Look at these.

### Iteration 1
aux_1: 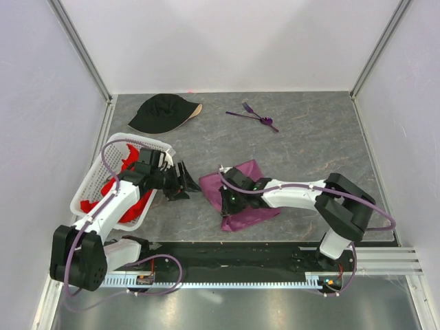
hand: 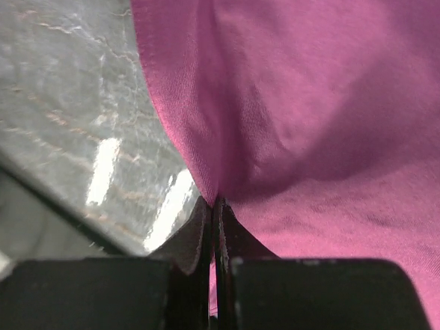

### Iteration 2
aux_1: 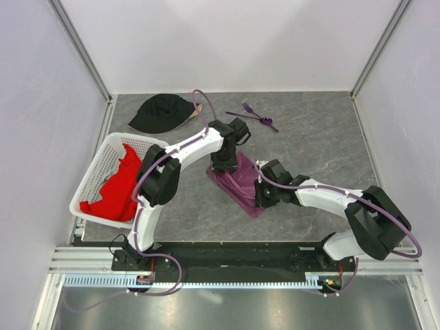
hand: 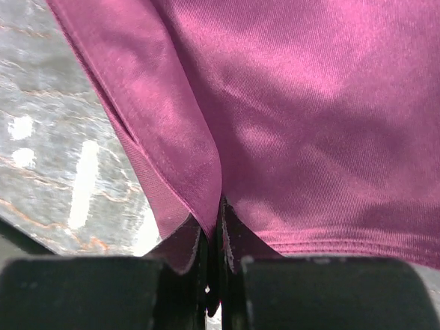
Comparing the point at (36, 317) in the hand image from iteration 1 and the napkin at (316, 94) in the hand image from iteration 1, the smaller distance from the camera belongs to the point at (36, 317) in the hand image from iteration 1.
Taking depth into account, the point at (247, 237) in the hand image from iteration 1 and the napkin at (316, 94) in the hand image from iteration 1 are 65 millimetres apart.
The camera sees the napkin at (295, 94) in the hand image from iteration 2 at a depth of 121 millimetres.
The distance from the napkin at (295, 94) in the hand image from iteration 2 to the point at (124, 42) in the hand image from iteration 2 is 82 millimetres.
